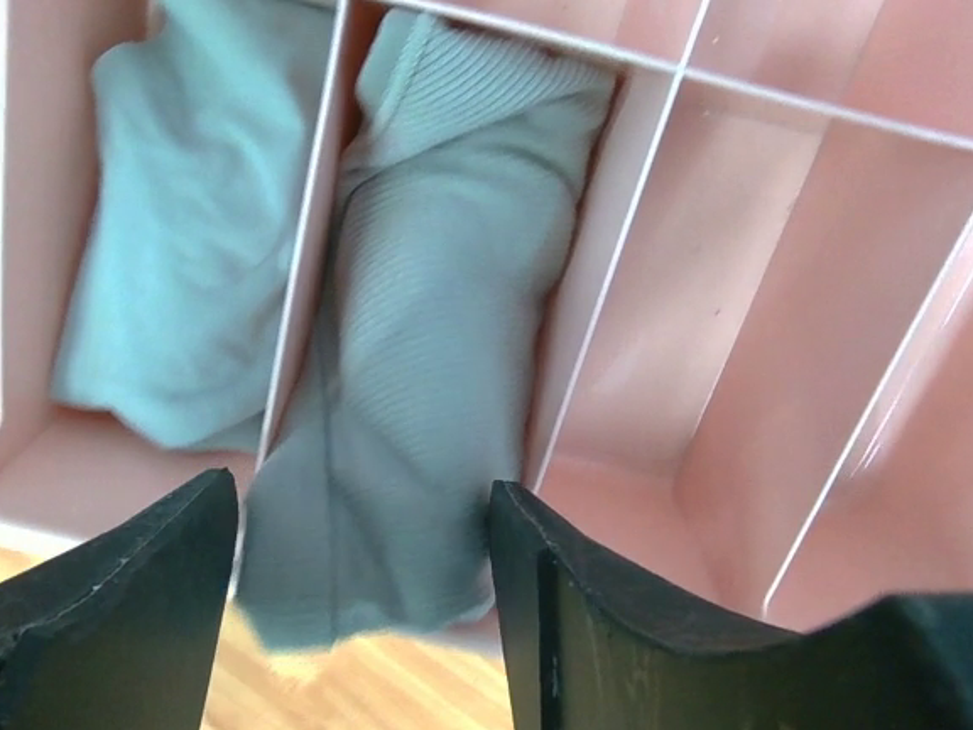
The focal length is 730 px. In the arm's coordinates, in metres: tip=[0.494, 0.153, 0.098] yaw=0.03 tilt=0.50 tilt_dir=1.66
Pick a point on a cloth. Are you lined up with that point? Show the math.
Cloth: at (467, 156)
Spot straight below the gripper: (359, 488)
Offset right in the image ≈ 0.023 m
Offset up in the image ≈ 0.062 m
Image right, in the arm's axes = (cos(yaw), sin(yaw)) = (cos(0.03), sin(0.03)) = (1.000, 0.030)
Image up, in the arm's axes = (-sin(yaw), cos(yaw)) = (-0.030, 1.000)
Move = offset right · image right + offset up · image up = 0.023 · (1.000, 0.030) + 0.062 · (-0.030, 1.000) = (0.021, 0.063) m
Target = tip + move = (0.494, 0.153) + (0.021, 0.063) = (0.515, 0.216) m
Length of the move = √(0.021² + 0.063²) = 0.066 m
Lined up (within 0.02 m)? 0.066 ≥ 0.02, so no
